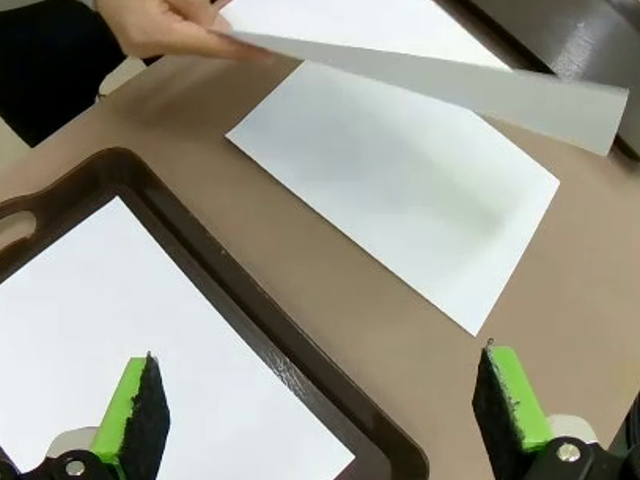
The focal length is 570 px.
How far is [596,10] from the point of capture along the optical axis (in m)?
0.713

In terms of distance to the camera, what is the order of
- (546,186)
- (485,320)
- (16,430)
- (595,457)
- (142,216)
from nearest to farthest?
(595,457)
(16,430)
(142,216)
(485,320)
(546,186)

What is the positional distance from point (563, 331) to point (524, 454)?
0.469 meters

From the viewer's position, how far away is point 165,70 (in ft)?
1.746

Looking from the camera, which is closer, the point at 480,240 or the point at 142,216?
the point at 142,216

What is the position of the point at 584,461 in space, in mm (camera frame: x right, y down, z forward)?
(51, 44, 97)

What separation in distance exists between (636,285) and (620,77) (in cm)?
29.2

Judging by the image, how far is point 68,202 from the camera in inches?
17.95

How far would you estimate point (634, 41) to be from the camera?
710mm

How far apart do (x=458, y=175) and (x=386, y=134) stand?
8.5 cm

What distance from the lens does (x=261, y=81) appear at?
0.551 m

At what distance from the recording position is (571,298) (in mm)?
545

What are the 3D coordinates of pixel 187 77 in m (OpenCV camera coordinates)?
(-0.130, -0.159, 0.535)

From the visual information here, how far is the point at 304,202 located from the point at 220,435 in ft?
0.715

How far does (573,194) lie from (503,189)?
0.093 m

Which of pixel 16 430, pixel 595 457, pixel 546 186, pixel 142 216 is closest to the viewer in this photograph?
pixel 595 457

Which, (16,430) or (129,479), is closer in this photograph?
(129,479)

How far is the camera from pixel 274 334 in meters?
0.461

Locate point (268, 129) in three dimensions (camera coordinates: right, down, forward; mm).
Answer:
(-49, -104, 533)

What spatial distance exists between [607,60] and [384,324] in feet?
1.618

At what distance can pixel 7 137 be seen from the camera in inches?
54.92

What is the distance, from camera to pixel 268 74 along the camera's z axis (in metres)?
0.555

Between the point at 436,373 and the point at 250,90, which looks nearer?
the point at 436,373
